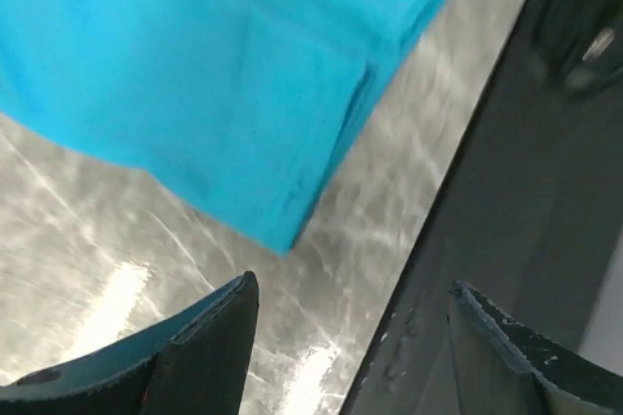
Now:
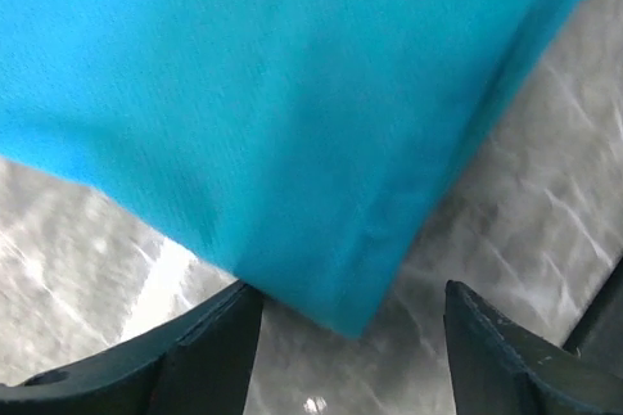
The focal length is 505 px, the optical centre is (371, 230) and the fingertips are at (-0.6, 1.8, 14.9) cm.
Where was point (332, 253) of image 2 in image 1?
[272, 207]
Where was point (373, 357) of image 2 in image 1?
[296, 279]
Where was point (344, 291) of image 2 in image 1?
[280, 228]
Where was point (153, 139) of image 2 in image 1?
[173, 149]
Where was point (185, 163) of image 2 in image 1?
[190, 161]
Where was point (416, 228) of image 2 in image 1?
[316, 193]
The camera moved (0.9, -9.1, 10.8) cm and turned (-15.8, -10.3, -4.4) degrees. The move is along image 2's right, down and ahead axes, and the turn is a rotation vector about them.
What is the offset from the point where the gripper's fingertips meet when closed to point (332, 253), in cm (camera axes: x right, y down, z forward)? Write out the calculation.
In image 1: (272, 207)
Lens distortion: small
Corrected for the turn = (272, 207) rotated by (15.8, 10.3, 4.4) degrees = (369, 59)
Shift in y = 59 - 253 = -194 px
Pixels from centre = 59 - 230 = -171 px
Depth = (focal length * move down - pixels from centre * move ahead) / shift = (505 * (-9.1) - (-171) * 10.8) / (-194) = (-4595.5 - (-1846.8)) / (-194) = -2748.7 / (-194) = 14.2 cm
Right of the camera = (x - centre x) * depth / focal length = (332 - 371) * 14.2 / 505 = -1.1 cm
Down from the camera = (y - centre y) * depth / focal length = (253 - 230) * 14.2 / 505 = 0.6 cm
From the fingertips = (right, down, depth) - fingertips = (-1.1, 0.6, 14.2) - (-0.6, 1.8, 14.9) = (-0.5, -1.2, -0.7) cm
If I closed now, would that point be between the fingertips? maybe
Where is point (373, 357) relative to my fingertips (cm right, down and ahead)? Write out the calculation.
In image 1: (296, 279)
Lens distortion: small
Corrected for the turn = (296, 279) rotated by (15.8, 10.3, 4.4) degrees = (389, 136)
Shift in y = 136 - 357 = -221 px
Pixels from centre = 136 - 230 = -94 px
Depth = (focal length * move down - pixels from centre * move ahead) / shift = (505 * (-9.1) - (-94) * 10.8) / (-221) = (-4595.5 - (-1015.2)) / (-221) = -3580.3 / (-221) = 16.2 cm
Right of the camera = (x - centre x) * depth / focal length = (373 - 371) * 16.2 / 505 = 0.1 cm
Down from the camera = (y - centre y) * depth / focal length = (357 - 230) * 16.2 / 505 = 4.1 cm
From the fingertips = (right, down, depth) - fingertips = (0.1, 4.1, 16.2) - (-0.6, 1.8, 14.9) = (0.7, 2.3, 1.3) cm
If I closed now, would that point be between the fingertips? no
